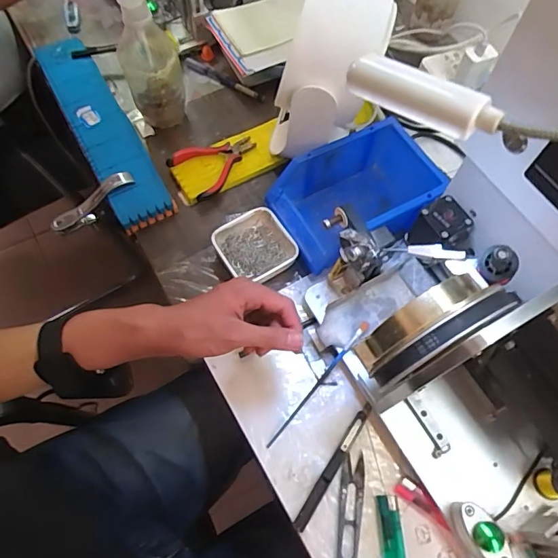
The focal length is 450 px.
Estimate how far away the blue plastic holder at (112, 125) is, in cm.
64.1
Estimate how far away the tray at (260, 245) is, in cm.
54.7
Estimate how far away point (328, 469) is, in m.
0.448
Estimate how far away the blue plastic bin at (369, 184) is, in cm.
56.4
